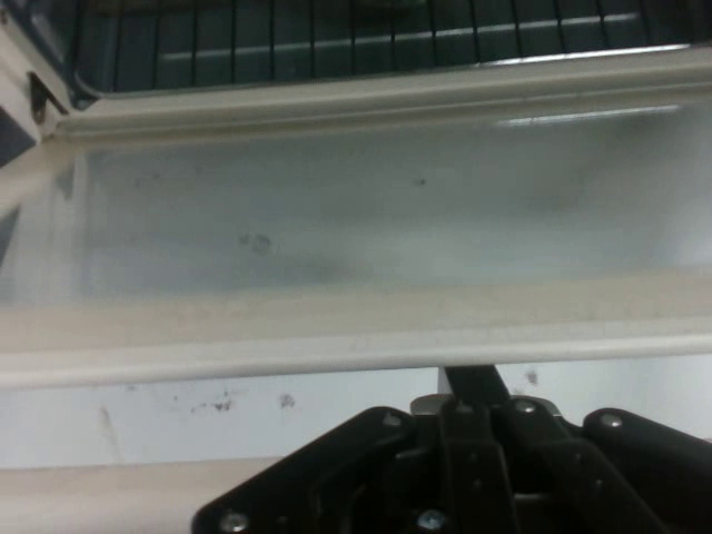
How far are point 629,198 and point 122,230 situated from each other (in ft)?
0.928

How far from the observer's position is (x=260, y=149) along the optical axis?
1.306 ft

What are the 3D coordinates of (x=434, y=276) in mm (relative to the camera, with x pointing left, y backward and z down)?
(-42, -361, 6)

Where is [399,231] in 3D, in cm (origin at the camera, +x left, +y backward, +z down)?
(-2.4, -37.2, -1.9)

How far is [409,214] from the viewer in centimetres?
37.6

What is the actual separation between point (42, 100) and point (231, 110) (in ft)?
0.337

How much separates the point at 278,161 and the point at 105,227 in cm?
10.7

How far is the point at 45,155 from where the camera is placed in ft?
1.323

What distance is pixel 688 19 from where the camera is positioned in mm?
389

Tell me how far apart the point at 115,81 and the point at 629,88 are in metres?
0.303

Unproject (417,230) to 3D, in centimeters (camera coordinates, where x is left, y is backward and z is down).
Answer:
(-3.4, -37.2, -2.0)

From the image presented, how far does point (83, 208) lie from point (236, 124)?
101 mm

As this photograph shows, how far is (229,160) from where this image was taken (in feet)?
1.304

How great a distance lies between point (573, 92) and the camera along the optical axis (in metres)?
0.387

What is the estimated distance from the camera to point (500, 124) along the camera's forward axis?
1.278ft

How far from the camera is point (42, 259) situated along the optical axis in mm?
386

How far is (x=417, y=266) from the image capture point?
36.4 cm
